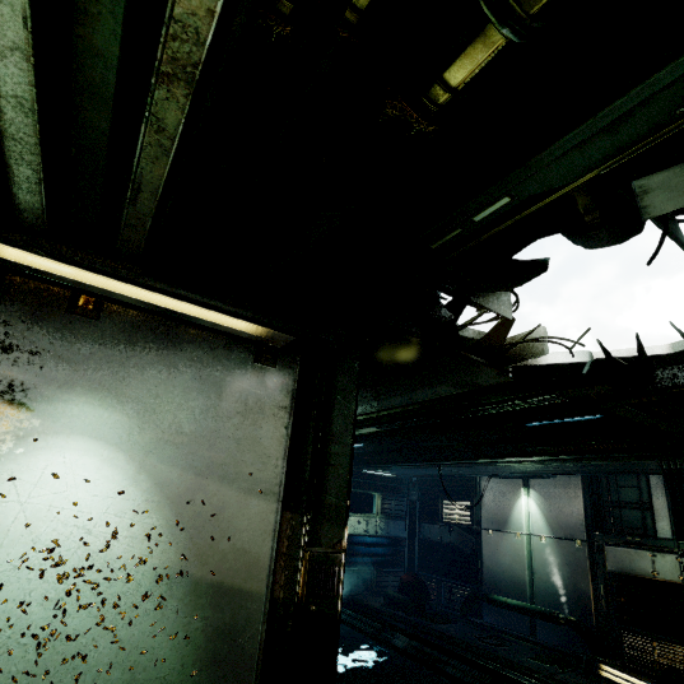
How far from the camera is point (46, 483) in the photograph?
5.82ft

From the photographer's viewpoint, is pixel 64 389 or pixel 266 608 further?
pixel 266 608

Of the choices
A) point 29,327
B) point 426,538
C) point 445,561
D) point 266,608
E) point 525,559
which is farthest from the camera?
point 426,538

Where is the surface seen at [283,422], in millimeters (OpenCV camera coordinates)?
(-365, 508, 2488)

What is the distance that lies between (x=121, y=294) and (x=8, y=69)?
47.5 inches

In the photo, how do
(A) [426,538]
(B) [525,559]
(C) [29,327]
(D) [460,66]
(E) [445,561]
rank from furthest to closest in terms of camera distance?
(A) [426,538]
(E) [445,561]
(B) [525,559]
(C) [29,327]
(D) [460,66]

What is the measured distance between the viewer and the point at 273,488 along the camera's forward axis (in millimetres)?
2333

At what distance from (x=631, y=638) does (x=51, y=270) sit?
1304 centimetres

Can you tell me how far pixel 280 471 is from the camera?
239cm

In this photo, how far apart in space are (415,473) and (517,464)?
18.5 feet

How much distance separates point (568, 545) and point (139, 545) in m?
12.3

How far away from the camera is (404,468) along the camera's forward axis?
13.4 meters

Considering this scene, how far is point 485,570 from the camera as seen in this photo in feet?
41.3

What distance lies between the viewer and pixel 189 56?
3.24ft

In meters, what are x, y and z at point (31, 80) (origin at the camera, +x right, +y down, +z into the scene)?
(-0.80, -0.66, 1.08)

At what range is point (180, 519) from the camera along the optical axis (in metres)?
2.02

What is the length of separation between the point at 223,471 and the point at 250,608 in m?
0.73

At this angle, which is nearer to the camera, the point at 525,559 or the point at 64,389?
the point at 64,389

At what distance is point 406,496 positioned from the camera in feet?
53.5

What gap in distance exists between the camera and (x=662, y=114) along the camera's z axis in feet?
4.94

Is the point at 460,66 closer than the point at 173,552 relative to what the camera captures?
Yes

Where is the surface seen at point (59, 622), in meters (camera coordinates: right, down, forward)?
(-1.21, 1.21, 1.65)

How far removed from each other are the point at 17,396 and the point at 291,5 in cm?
189
